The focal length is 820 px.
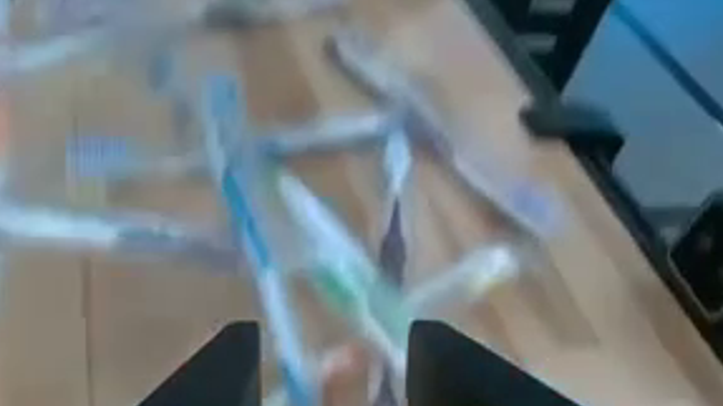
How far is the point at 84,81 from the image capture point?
0.42 metres

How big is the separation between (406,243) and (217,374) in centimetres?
30.3

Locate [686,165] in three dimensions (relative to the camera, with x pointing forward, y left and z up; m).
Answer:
(2.224, -0.838, 0.097)

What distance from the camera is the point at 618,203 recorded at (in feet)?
1.48

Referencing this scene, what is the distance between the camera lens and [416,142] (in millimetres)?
448

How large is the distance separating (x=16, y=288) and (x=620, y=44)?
261.6 centimetres

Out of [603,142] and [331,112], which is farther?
[603,142]

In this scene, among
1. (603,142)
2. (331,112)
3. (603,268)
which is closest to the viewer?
(603,268)

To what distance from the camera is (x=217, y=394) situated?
7.9 cm

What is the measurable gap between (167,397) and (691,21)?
316.3 cm

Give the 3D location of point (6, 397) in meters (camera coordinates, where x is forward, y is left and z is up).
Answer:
(0.271, 0.124, -0.068)

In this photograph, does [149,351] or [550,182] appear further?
[550,182]

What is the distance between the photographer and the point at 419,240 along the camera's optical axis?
1.276 feet

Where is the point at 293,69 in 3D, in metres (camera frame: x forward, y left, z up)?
(0.475, 0.041, 0.077)

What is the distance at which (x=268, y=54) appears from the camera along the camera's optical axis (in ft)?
1.57

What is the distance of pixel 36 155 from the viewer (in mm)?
367

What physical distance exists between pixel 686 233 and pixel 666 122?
2.11m

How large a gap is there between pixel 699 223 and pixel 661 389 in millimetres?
83

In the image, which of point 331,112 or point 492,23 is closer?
point 331,112

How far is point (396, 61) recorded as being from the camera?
1.676 feet

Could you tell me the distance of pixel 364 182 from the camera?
41.1 centimetres

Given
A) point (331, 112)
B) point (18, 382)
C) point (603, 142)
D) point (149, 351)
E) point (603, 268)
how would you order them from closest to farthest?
point (18, 382) < point (149, 351) < point (603, 268) < point (331, 112) < point (603, 142)
